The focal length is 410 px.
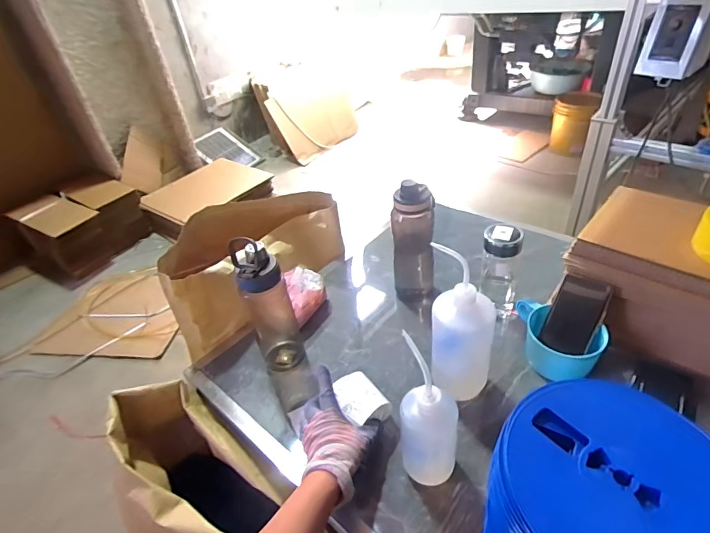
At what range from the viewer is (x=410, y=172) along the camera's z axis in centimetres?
210.8

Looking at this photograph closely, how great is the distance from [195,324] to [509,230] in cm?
58.5

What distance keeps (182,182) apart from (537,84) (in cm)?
207.3

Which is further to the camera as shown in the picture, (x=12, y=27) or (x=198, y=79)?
(x=198, y=79)

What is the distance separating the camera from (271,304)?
0.66m

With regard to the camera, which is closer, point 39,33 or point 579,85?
point 39,33

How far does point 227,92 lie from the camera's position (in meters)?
2.31

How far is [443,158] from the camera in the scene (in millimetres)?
2221

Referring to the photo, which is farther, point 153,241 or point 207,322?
point 153,241

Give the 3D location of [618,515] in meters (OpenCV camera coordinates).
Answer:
(0.205, 0.194, 0.321)

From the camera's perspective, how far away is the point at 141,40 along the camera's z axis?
1.90m

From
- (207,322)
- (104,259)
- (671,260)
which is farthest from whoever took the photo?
(104,259)

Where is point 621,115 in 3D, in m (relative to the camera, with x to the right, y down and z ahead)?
(0.708, -0.403, 1.096)

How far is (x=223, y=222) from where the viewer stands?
85.2cm

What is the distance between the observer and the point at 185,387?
684mm

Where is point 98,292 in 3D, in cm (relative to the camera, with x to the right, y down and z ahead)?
(-83.8, 8.4, 134.3)

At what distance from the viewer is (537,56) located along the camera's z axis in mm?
2123

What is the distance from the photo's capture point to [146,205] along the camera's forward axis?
1.77m

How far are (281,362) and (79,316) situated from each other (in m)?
0.93

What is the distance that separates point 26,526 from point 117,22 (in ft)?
6.14

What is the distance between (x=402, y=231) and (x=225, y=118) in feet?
6.34

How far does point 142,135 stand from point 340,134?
1109mm

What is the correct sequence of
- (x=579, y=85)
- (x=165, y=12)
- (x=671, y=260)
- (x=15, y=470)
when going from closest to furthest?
(x=671, y=260)
(x=15, y=470)
(x=165, y=12)
(x=579, y=85)
